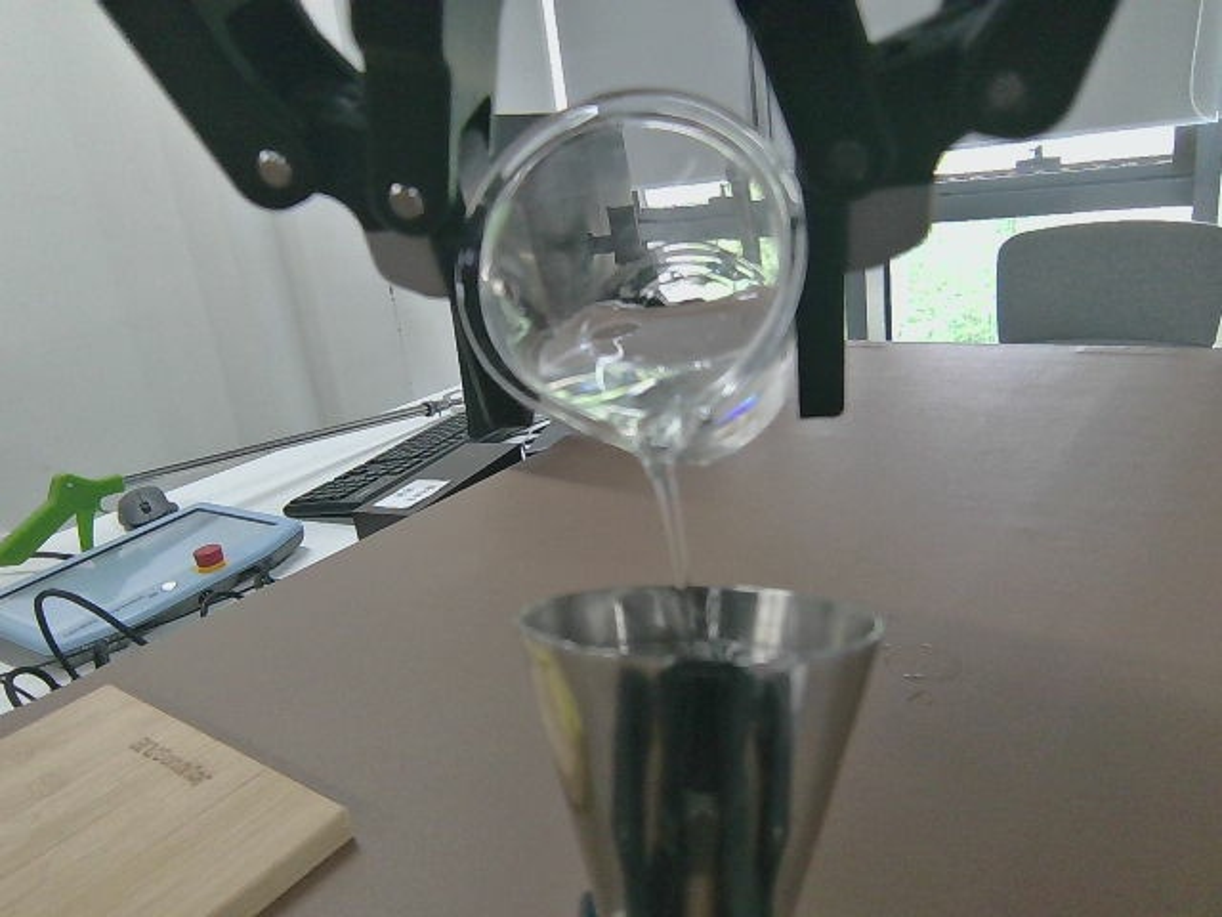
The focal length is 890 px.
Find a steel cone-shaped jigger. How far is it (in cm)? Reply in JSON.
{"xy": [697, 705], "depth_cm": 9.5}
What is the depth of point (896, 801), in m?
0.396
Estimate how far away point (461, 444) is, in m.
1.254
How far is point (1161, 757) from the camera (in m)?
0.401
